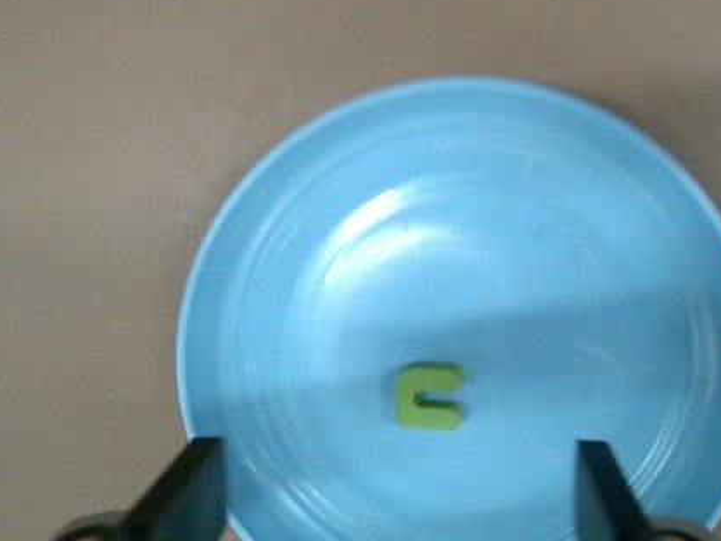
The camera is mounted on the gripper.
Prompt: Measured only along the gripper's pointing direction, how far away from the fingertips is the blue plate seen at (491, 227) in millimetres? Format: JSON
Response: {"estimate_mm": 83}

Prompt: As the gripper's camera sees it, which way, up or down, to aim at the blue plate? Format: JSON
Response: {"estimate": "up"}

Prompt: Is the blue plate sitting left or right of the fingertips? Format: JSON
Response: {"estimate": "right"}

